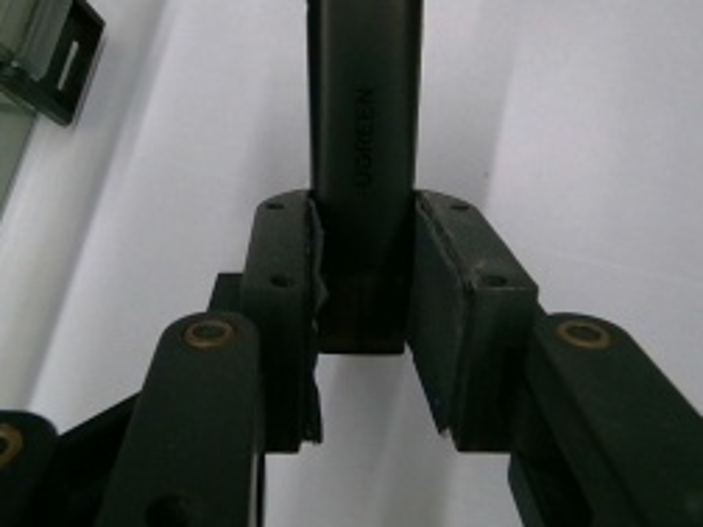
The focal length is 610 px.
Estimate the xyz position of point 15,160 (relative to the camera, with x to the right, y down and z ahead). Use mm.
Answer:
(-77, -24, 134)

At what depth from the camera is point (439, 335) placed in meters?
0.083

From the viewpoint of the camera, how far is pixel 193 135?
139mm

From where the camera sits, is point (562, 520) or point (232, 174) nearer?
point (562, 520)

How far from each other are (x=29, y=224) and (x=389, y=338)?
0.091 m

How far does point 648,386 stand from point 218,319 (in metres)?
0.046

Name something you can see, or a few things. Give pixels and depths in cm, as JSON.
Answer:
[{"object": "black oblong block", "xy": [364, 87], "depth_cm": 8.6}]

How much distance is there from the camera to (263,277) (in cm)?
7.5

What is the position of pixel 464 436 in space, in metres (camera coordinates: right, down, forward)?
(0.014, 0.022, 0.079)

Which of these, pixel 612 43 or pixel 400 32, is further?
pixel 612 43

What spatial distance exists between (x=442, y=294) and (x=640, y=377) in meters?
0.026

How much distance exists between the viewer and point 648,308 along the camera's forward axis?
5.12 inches

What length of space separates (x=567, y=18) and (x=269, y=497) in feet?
0.414

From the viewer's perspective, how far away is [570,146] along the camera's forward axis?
0.137m

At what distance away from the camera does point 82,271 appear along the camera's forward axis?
13.3 centimetres

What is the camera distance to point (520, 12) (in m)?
0.143

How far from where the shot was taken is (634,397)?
6.2cm

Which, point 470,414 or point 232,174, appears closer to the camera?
point 470,414
